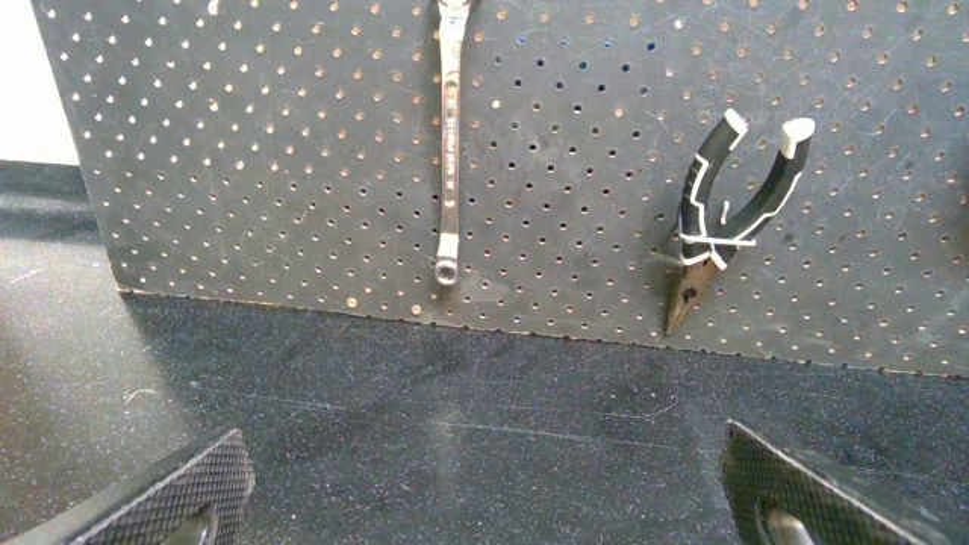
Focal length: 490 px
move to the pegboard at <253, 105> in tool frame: 169 mm to the left, 28 mm up, 270 mm forward
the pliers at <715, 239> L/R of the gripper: right
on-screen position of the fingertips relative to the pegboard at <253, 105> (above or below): below
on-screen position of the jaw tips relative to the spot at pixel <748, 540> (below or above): above
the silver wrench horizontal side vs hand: left
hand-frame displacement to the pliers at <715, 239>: 135 mm to the right, 41 mm down, 217 mm forward
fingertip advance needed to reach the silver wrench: 257 mm
